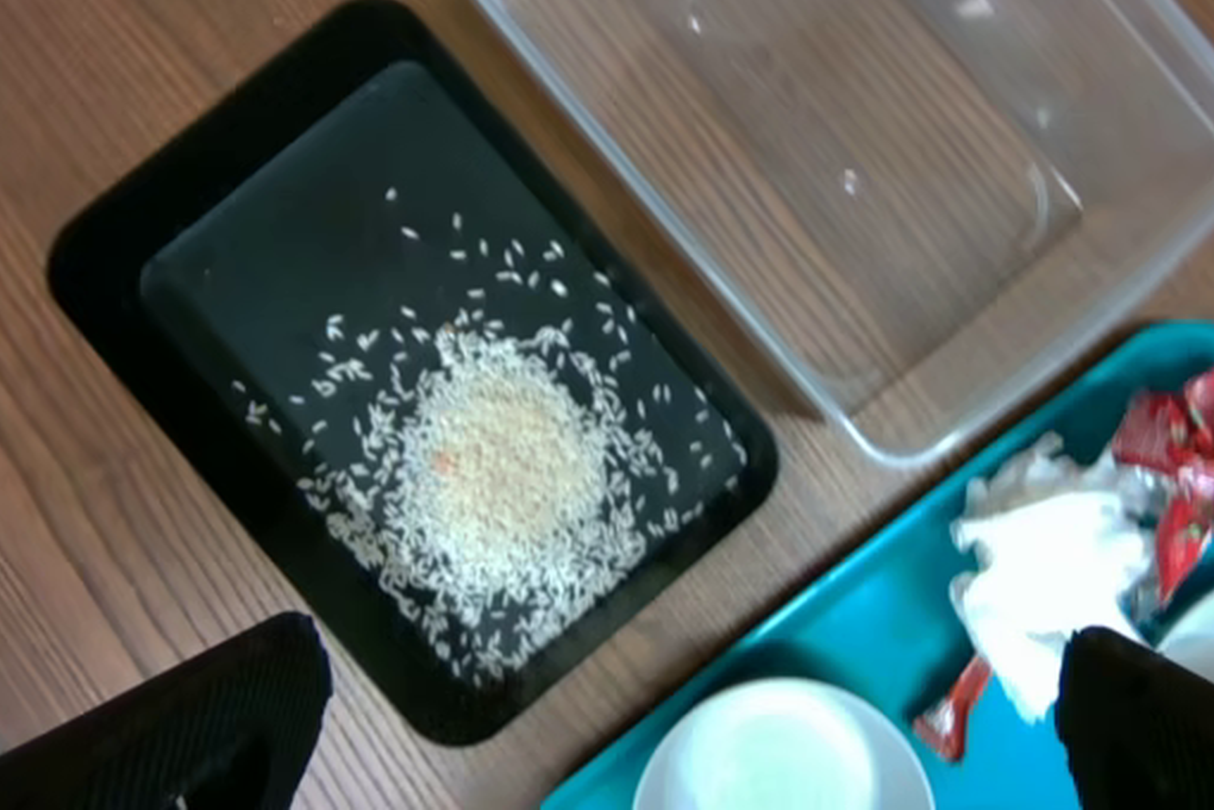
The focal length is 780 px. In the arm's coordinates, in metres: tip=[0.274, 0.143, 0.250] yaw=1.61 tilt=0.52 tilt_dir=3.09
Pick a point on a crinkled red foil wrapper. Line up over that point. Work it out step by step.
Crinkled red foil wrapper: pixel (1177, 439)
Going straight down, the gripper lands at: (663, 491)
Error right in the picture ≈ 0.199 m
Error up in the picture ≈ 0.026 m
Picture right, in the arm's axes = (cos(yaw), sin(yaw)) = (cos(1.61), sin(1.61)) = (-0.039, 0.999)
Picture up, in the arm's axes = (-sin(yaw), cos(yaw)) = (-0.999, -0.039)
Move = error right × picture right + error up × picture up = 0.199 × (-0.039, 0.999) + 0.026 × (-0.999, -0.039) = (-0.034, 0.198) m
New position = tip + move = (0.274, 0.143) + (-0.034, 0.198) = (0.240, 0.341) m
Length of the move = √((-0.034)² + 0.198²) = 0.201 m
Lined up to begin with (within 0.02 m)? 0.201 ≥ 0.02, so no
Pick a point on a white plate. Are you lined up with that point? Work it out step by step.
White plate: pixel (779, 746)
Going straight down, the gripper lands at: (663, 491)
Error right in the picture ≈ 0.054 m
Error up in the picture ≈ -0.112 m
Picture right, in the arm's axes = (cos(yaw), sin(yaw)) = (cos(1.61), sin(1.61)) = (-0.039, 0.999)
Picture up, in the arm's axes = (-sin(yaw), cos(yaw)) = (-0.999, -0.039)
Move = error right × picture right + error up × picture up = 0.054 × (-0.039, 0.999) + (-0.112) × (-0.999, -0.039) = (0.110, 0.058) m
New position = tip + move = (0.274, 0.143) + (0.110, 0.058) = (0.384, 0.201) m
Length of the move = √(0.110² + 0.058²) = 0.124 m
Lined up (within 0.02 m)? 0.124 ≥ 0.02, so no
